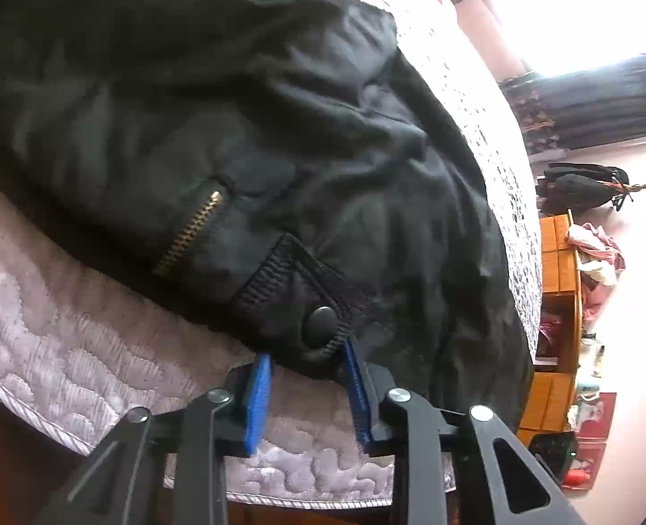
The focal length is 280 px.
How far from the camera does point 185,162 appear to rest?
0.281 ft

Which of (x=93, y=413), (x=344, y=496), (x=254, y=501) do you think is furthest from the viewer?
(x=344, y=496)

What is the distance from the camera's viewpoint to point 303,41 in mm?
101

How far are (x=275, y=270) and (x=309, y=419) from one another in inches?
3.60

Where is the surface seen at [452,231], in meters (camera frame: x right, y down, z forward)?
(0.094, -0.023, 0.186)

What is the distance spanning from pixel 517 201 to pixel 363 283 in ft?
1.90

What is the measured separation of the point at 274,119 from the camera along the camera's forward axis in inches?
4.23

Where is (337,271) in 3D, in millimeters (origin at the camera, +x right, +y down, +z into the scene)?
(7, 4, 127)

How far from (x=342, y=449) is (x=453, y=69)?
1.873ft

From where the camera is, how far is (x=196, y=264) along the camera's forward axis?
0.292ft

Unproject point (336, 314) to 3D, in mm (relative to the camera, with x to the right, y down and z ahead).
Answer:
(7, 24, 126)

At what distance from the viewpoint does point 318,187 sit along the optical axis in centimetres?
12.1

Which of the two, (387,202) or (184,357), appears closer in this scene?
(184,357)

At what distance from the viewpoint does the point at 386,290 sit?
15.3cm

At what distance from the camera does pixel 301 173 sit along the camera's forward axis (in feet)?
0.39

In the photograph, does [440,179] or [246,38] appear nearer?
[246,38]

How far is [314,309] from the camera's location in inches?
4.65

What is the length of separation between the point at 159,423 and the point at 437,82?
0.41 meters

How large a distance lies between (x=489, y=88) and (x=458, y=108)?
65.7 centimetres

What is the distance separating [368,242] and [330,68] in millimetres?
93

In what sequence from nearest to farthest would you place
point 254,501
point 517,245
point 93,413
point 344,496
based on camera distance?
1. point 93,413
2. point 254,501
3. point 344,496
4. point 517,245

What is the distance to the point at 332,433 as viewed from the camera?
147 mm

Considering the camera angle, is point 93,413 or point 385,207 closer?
point 93,413
